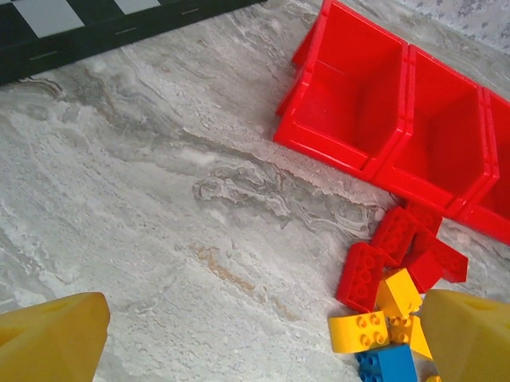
[request] Determine whether the blue brick is within 50 cm of the end-effector fingertips.
[reply] yep
[request] How far is the yellow lego at [358, 333] from the tool's pointing line, up or down, in the wrist camera image? Answer in centimeters. Roughly is fine. Answer in a sentence.
[reply] For the arm to point straight at the yellow lego at [358, 333], its up/down shift in the gripper's own frame is 18 cm down.
[request] How far do I shift left or right to line up with the yellow lego at [358, 333]? Answer in centimeters. Roughly is fine. Answer in a sentence.
[reply] The lateral offset of the yellow lego at [358, 333] from the gripper fingertips is 9 cm right.
